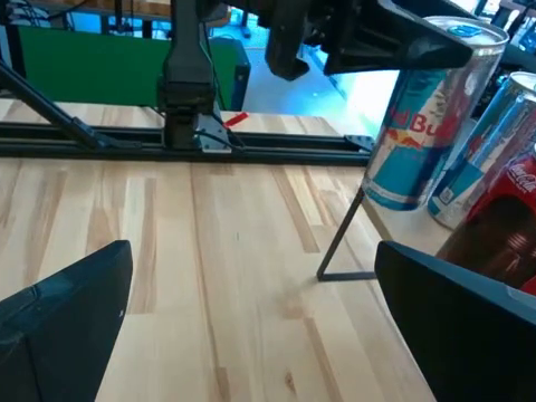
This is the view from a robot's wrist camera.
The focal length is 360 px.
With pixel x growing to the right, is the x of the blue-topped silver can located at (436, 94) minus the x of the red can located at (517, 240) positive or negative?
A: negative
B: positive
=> A: negative
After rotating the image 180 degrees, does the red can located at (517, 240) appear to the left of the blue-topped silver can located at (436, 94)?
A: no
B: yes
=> B: yes
